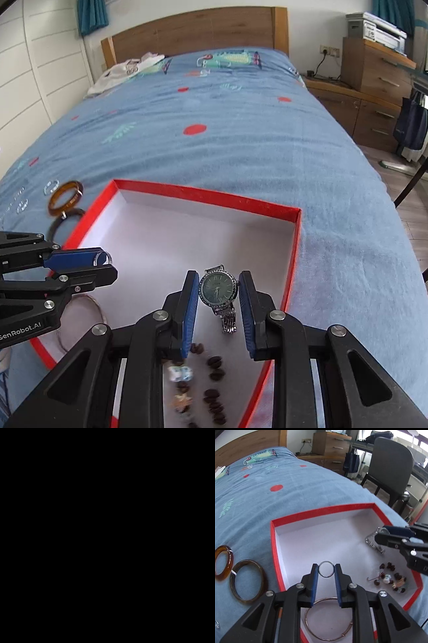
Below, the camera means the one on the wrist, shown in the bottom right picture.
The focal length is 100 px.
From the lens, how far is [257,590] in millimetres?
110

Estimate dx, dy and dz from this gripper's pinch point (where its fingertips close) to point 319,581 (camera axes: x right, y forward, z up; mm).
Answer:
(-11, 5, -24)

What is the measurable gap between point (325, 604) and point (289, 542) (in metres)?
0.113

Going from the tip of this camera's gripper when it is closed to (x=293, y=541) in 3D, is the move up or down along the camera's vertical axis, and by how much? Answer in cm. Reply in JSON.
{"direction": "up", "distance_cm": 3.1}

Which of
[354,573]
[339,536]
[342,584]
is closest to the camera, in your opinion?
[342,584]

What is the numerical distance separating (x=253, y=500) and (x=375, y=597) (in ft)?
1.119

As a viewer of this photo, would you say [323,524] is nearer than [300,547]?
No

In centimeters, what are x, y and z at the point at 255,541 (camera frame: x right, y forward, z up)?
(-12.2, 15.9, -0.8)

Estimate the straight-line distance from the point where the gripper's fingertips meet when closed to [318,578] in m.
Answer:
0.024

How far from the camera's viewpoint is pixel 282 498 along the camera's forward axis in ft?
0.773

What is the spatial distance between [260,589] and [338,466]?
180.6cm

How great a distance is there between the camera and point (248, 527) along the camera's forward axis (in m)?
0.175

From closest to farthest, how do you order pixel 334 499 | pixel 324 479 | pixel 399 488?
pixel 334 499
pixel 324 479
pixel 399 488

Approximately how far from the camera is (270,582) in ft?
0.402

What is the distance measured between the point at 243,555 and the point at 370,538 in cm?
24.1

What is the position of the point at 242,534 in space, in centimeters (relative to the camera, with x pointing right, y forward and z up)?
(-16.7, 16.4, 0.5)

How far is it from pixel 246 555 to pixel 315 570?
134 millimetres

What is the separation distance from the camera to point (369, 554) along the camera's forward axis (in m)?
0.163

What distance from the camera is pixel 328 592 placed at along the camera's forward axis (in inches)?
4.92

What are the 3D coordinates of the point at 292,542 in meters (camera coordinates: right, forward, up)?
(-0.049, 0.166, -0.010)

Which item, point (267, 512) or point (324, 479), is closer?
point (267, 512)

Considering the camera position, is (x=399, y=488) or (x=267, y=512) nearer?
(x=267, y=512)

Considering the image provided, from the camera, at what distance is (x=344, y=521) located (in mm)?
197

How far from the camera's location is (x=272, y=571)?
132mm

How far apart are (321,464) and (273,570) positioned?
1.575 metres

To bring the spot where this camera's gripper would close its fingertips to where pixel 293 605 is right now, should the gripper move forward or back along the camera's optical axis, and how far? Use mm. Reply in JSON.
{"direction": "back", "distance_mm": 75}

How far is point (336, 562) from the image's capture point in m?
0.153
